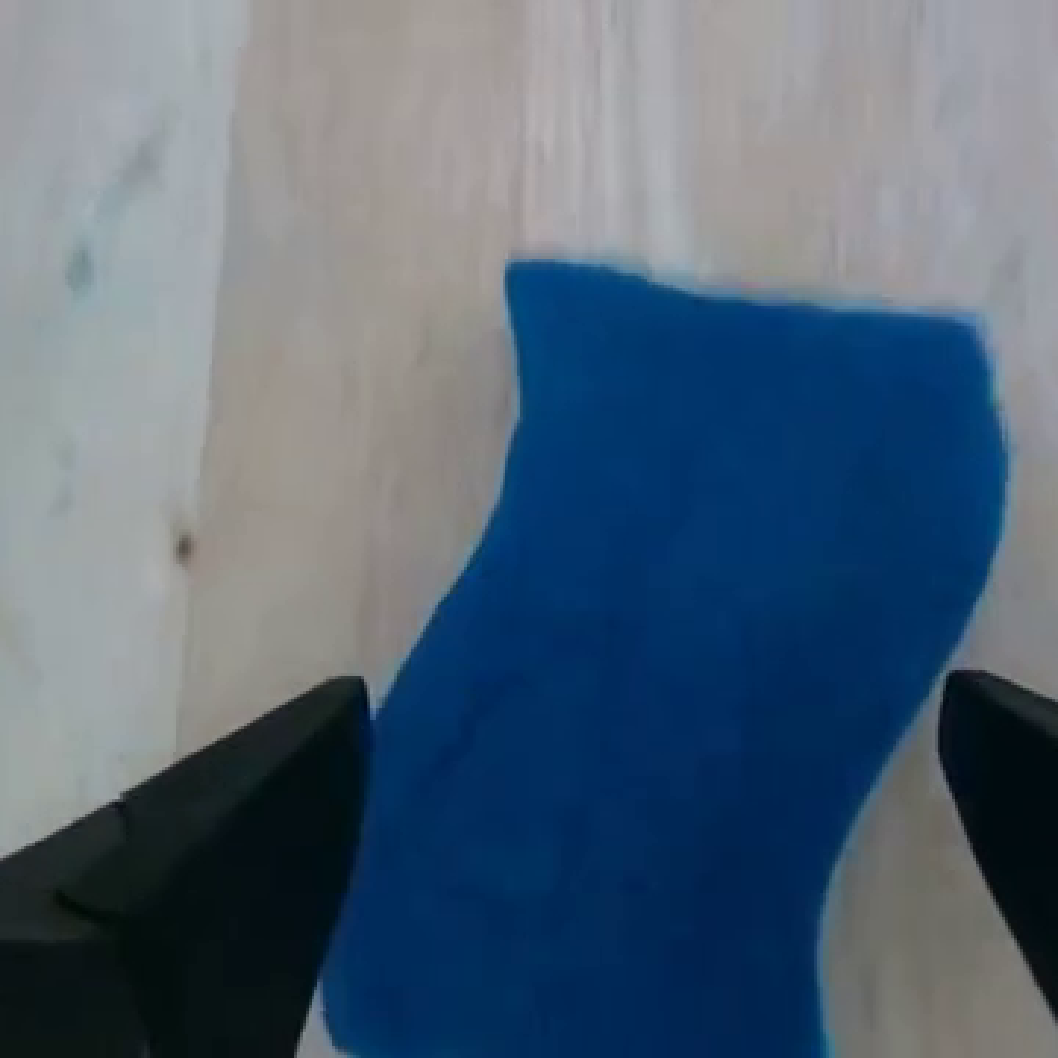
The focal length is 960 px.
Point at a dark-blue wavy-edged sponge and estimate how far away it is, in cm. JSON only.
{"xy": [686, 662], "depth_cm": 12.9}
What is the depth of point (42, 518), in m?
0.144
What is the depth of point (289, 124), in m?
0.151
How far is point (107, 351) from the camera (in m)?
0.147
